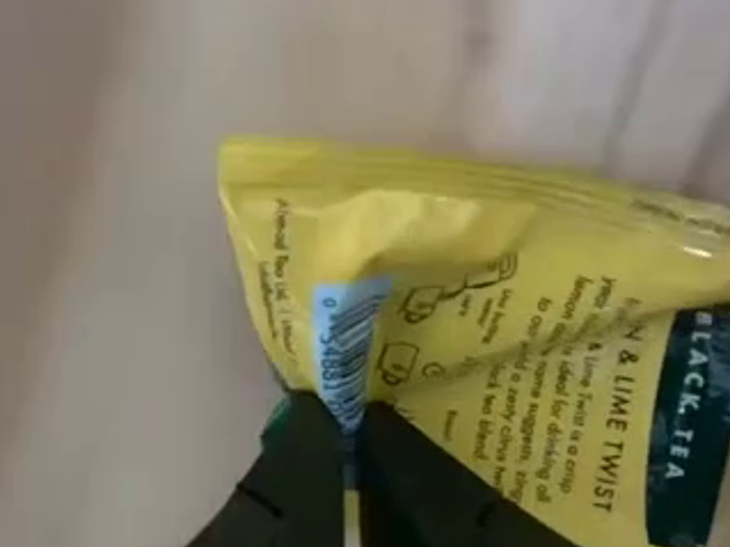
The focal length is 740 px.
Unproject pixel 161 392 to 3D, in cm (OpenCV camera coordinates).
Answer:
(-3.3, 1.9, 11.5)

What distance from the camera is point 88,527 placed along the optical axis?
12.3 cm

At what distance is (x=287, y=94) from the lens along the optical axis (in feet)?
0.35

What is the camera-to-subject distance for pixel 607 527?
0.11 m

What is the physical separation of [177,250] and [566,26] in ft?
0.21

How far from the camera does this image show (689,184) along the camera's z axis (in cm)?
11.1

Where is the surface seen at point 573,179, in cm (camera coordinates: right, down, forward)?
(2.8, -1.2, 10.4)

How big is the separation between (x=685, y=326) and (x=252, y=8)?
0.07m

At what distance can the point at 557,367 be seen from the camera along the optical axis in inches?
4.17

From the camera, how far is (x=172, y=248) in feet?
0.36

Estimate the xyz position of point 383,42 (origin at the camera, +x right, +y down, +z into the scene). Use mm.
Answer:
(2, -32, 105)

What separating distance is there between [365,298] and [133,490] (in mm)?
56

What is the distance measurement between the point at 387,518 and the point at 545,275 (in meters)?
0.04

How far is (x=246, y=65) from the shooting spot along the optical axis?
0.345 feet

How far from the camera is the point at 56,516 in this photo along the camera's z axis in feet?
0.40

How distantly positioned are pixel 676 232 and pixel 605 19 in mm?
30

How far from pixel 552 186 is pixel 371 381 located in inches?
1.41

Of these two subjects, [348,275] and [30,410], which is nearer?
[348,275]

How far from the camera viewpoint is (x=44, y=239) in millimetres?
109
